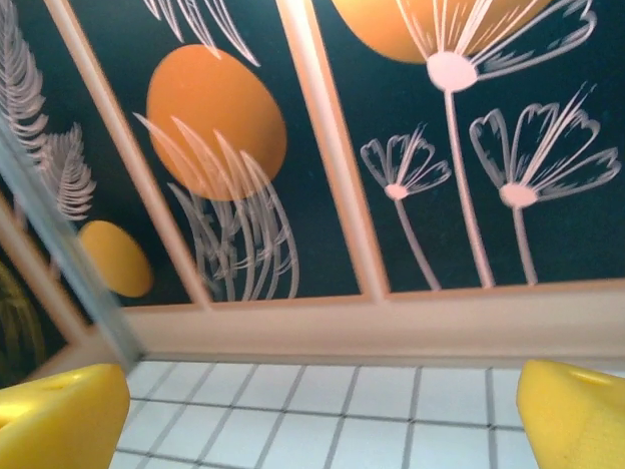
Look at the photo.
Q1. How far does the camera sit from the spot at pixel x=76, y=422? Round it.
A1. 8 centimetres

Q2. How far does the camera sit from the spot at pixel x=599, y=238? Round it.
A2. 48 centimetres

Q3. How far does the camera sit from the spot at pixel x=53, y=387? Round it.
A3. 8 centimetres

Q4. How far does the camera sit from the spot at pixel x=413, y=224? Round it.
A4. 55 centimetres

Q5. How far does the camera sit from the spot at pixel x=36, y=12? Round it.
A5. 59 centimetres

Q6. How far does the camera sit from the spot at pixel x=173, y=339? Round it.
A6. 85 centimetres

